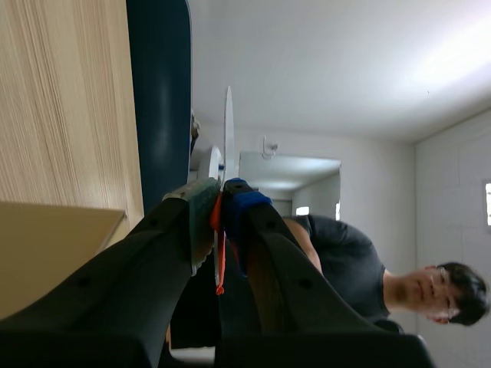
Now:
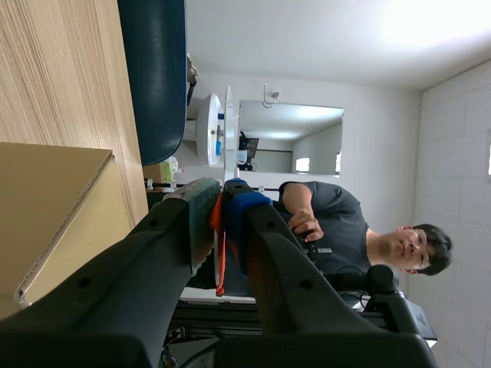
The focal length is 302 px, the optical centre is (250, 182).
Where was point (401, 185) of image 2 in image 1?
[402, 235]
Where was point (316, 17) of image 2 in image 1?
[311, 77]
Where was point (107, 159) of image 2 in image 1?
[120, 220]
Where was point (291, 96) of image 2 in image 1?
[289, 147]
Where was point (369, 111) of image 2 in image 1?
[365, 162]
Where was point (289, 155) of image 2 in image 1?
[289, 204]
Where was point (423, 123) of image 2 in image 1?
[419, 173]
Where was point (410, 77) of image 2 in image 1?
[402, 130]
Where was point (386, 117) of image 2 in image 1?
[382, 168]
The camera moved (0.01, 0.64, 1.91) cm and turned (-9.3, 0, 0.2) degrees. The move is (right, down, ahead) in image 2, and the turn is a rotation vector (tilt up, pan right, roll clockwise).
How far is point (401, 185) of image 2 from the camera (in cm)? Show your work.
Match in image 1: (402, 235)
Lens distortion: small
Without the rotation = (402, 235) rotated by (9.3, 0, -0.2) degrees = (400, 185)
Shift in x = 400 − 401 = -1 px, too small to triangulate
Estimated depth ≈ 251.9 cm
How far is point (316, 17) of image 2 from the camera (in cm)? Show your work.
Match in image 1: (311, 77)
Lens distortion: small
Without the rotation = (311, 77) rotated by (9.3, 0, -0.2) degrees = (315, 18)
Shift in x = 315 − 316 = -1 px, too small to triangulate
Estimated depth ≈ 160.7 cm
